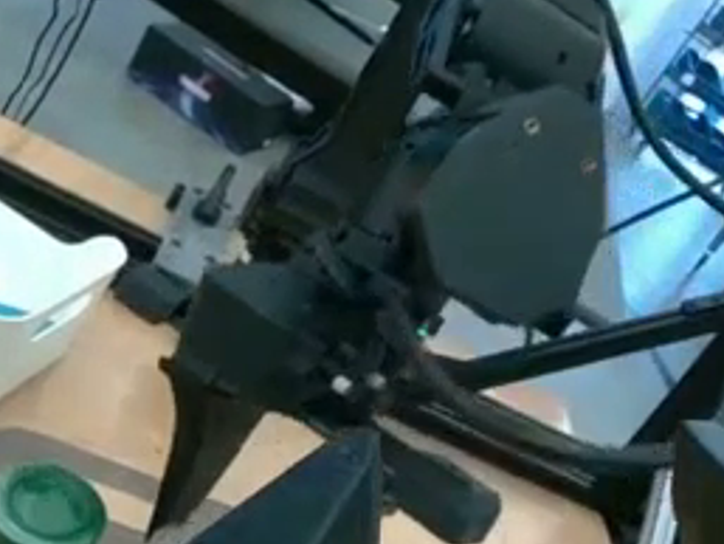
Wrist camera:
From the lens, the spot at (71, 224) is about 70.9 cm away.
The depth at the spot at (57, 542) is 32.5 cm.
Along the camera's viewing axis, the spot at (173, 520) is 38.5 cm out.
The Euclidean distance from the spot at (57, 542) to the spot at (12, 252) measures 30.5 cm.
By my estimate, the spot at (533, 243) is 29.1 cm from the camera.
